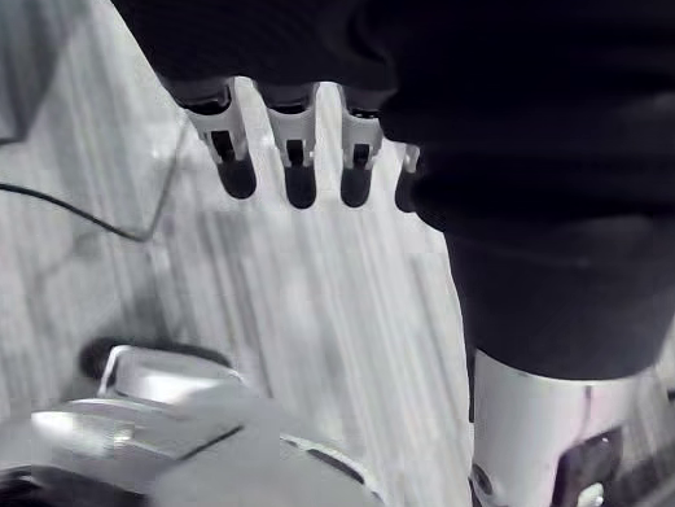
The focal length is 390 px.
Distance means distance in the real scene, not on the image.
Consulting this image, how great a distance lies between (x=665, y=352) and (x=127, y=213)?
4.601 feet

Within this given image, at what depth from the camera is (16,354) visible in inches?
21.56

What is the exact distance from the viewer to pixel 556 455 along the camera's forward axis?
0.268 feet

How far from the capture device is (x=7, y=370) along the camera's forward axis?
1.773 ft

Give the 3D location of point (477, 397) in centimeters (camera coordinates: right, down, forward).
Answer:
(3.3, 3.4, 8.9)

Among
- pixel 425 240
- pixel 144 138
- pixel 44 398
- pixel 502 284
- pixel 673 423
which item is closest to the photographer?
pixel 502 284

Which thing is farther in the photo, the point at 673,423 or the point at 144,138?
the point at 673,423

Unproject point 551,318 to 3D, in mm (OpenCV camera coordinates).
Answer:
(35, 11, 64)

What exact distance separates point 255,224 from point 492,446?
66.4 centimetres

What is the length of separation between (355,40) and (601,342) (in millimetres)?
63

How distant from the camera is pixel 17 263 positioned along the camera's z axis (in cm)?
57.1

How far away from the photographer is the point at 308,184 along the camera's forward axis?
0.193m

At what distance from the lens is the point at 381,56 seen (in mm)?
67

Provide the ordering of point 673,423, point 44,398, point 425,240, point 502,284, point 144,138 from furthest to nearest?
point 673,423 → point 425,240 → point 144,138 → point 44,398 → point 502,284

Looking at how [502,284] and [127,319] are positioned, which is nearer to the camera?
[502,284]

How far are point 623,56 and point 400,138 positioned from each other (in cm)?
3.2

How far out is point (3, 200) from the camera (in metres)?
0.580

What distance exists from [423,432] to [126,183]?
0.711 metres

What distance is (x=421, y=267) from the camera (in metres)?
0.850

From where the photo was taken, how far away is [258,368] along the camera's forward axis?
0.666 meters

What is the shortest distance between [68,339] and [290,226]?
40.0cm

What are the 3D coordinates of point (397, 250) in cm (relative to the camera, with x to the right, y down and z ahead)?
(12.8, -0.5, 83.4)

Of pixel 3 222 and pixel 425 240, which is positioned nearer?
pixel 3 222
